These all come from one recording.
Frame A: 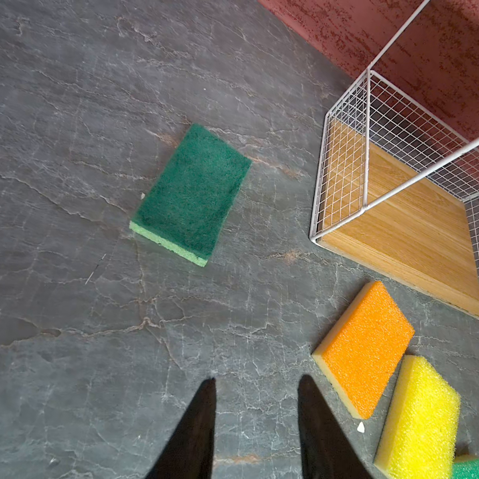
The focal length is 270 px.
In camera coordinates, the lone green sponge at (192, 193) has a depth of 24.0 cm.
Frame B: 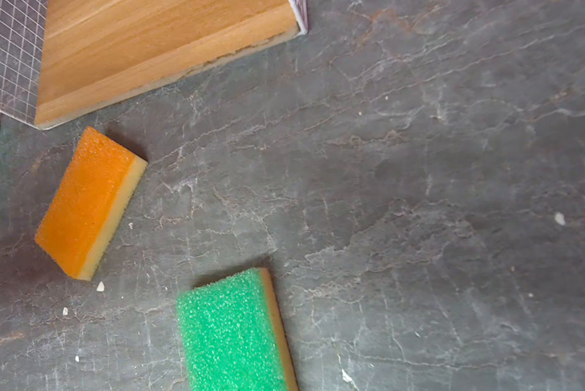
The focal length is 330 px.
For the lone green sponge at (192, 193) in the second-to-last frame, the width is 6.6 cm.
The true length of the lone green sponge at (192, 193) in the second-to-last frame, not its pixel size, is 11.6 cm.
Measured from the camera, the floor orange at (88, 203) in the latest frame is 29.1 cm away.
